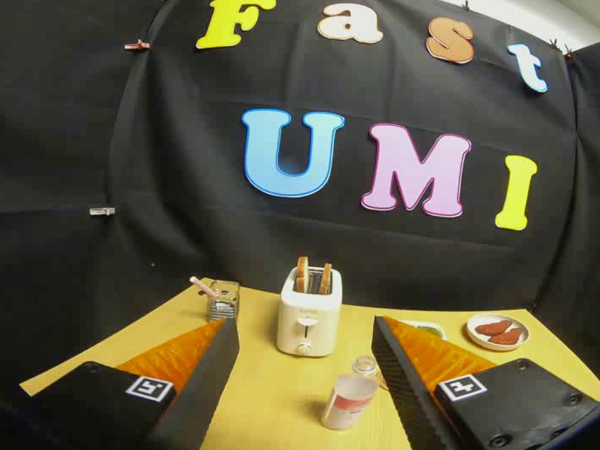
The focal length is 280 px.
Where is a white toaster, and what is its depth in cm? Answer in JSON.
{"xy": [309, 312], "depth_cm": 47.1}
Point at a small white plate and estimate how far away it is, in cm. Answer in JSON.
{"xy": [498, 331], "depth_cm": 54.0}
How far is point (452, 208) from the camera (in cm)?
81.7
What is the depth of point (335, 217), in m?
0.842
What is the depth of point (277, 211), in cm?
85.0
